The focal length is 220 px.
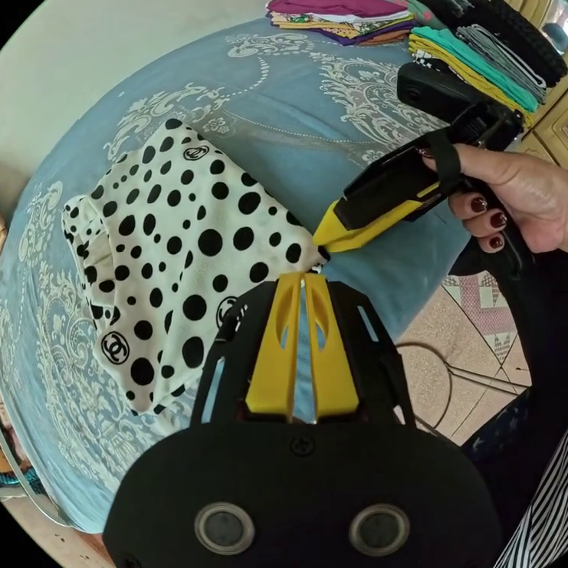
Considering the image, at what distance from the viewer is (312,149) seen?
0.41 metres

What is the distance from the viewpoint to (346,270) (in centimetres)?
34.8

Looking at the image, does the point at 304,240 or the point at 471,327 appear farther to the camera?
the point at 471,327

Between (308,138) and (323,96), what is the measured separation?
0.629 ft

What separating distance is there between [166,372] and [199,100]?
72.7 centimetres

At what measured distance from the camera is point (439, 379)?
1.02 m

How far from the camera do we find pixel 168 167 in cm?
36.6

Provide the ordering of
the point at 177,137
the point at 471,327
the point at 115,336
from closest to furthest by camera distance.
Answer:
1. the point at 115,336
2. the point at 177,137
3. the point at 471,327

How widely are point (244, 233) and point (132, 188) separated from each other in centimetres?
31.2

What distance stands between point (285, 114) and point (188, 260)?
42.3cm

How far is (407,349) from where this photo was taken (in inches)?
41.70

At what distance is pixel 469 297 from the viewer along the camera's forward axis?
43.36 inches

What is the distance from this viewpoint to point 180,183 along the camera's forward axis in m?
0.36

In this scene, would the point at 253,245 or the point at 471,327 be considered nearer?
the point at 253,245

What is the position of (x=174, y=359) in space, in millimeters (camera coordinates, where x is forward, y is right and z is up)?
(320, -182, -122)

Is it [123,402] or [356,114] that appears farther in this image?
[356,114]

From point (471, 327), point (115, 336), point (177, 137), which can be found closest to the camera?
point (115, 336)

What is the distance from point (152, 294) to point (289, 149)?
1.316 feet

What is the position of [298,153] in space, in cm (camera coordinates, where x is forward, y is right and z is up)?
(40.9, 2.7, 27.6)

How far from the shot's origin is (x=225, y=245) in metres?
0.35

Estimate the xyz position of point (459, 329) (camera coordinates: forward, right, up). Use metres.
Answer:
(1.064, 1.105, -0.296)

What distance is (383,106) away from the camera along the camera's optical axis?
0.43m

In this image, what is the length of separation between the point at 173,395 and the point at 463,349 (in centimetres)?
153.2
